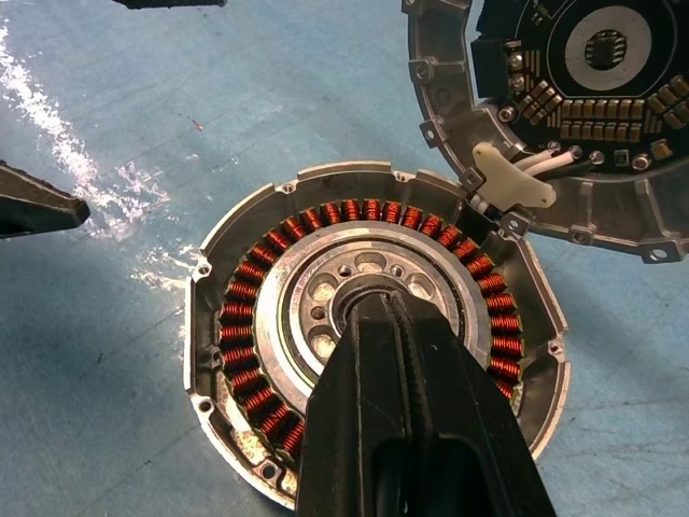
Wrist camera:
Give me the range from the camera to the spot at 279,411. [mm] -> Maybe 104 millimeters.
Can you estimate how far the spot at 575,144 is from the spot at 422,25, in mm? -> Estimated: 49 millimeters.
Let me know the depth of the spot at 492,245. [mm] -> It's 129 millimeters away.
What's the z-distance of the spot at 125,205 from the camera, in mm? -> It's roughly 167 millimeters from the lens.
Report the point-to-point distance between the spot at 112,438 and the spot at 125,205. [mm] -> My estimate is 88 millimeters.
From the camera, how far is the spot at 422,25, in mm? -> Looks like 107 millimeters.
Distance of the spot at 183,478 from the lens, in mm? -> I'd estimate 119 millimeters.
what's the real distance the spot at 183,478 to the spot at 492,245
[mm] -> Roughly 113 millimeters.
